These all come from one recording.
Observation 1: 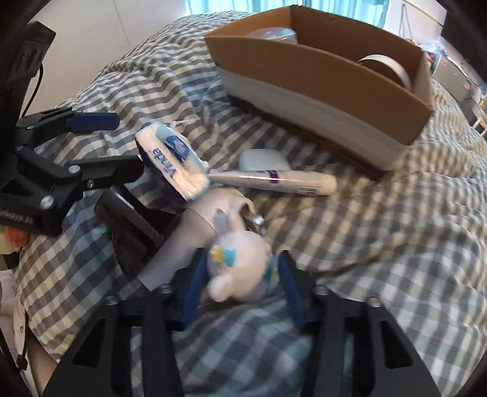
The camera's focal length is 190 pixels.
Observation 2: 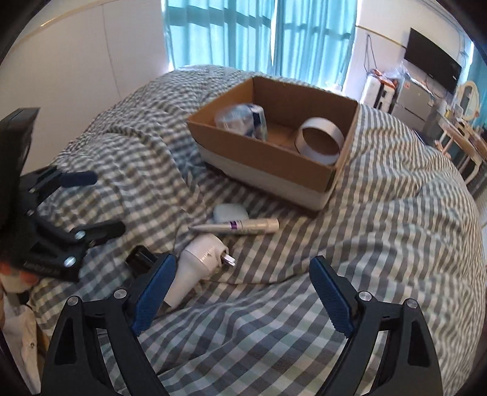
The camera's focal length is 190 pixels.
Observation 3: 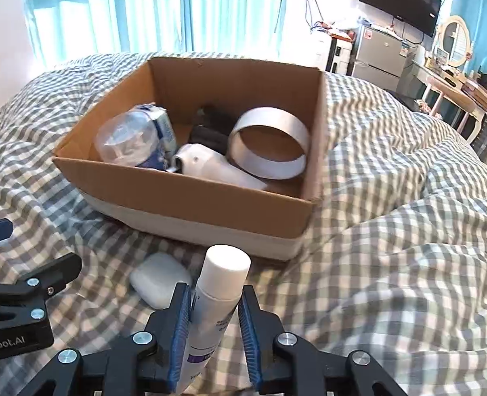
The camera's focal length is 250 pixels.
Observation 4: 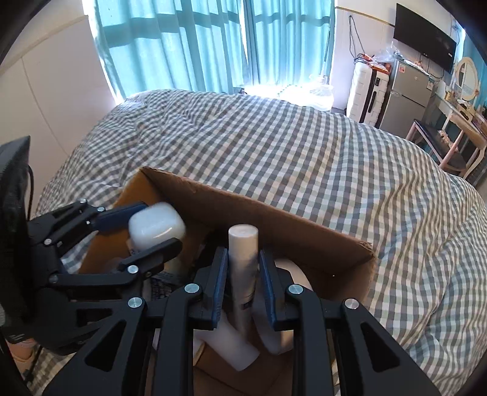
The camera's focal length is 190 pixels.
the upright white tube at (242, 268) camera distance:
10.5 cm.
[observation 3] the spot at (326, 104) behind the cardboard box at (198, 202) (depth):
3.5 cm.
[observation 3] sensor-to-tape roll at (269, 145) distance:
30.9 cm.
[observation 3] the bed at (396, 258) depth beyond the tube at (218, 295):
9.0 cm.
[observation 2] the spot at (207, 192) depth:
29.3 cm.
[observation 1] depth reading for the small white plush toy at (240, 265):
9.7 cm.
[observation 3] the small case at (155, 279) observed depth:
20.1 cm.
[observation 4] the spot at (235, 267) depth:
10.6 cm.
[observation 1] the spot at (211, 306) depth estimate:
12.5 cm.
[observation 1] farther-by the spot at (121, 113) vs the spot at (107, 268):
3.2 cm.
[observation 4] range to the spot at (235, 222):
16.7 cm.
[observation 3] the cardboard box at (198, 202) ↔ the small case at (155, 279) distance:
9.2 cm.
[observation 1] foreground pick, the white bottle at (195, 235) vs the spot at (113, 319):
The spot at (113, 319).
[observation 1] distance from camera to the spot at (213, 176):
13.0 cm.
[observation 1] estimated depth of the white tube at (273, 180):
13.6 cm.
